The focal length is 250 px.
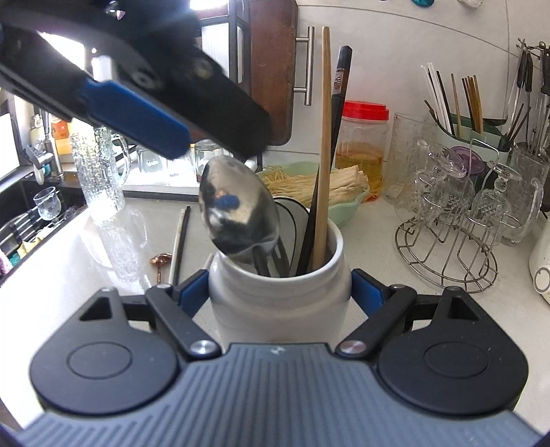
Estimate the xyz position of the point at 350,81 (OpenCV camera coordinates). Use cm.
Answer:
(13.5, -24.0, 40.9)

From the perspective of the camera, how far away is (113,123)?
0.270ft

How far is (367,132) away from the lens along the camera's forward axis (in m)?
0.367

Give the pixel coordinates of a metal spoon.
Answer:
[237, 206]

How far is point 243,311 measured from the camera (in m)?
0.096

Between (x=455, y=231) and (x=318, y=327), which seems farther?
(x=455, y=231)

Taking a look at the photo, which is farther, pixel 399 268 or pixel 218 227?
pixel 399 268

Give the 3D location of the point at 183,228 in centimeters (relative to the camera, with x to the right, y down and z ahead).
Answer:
(-13.7, 2.5, 34.6)

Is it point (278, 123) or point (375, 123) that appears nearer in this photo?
point (375, 123)

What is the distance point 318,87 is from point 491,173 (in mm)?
326

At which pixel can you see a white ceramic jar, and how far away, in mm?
[278, 309], 94 mm

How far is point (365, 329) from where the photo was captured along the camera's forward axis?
6.2 centimetres

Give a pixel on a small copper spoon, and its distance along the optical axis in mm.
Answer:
[161, 260], 286 mm

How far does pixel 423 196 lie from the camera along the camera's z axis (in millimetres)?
280

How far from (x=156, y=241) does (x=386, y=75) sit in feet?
1.570

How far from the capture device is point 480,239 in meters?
0.296

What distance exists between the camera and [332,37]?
37.3cm

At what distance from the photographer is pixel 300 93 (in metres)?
0.417

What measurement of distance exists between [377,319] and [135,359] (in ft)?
0.218

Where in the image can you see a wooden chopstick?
(323, 155)

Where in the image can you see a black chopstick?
[339, 113]

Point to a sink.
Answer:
(31, 220)

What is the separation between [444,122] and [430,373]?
412mm
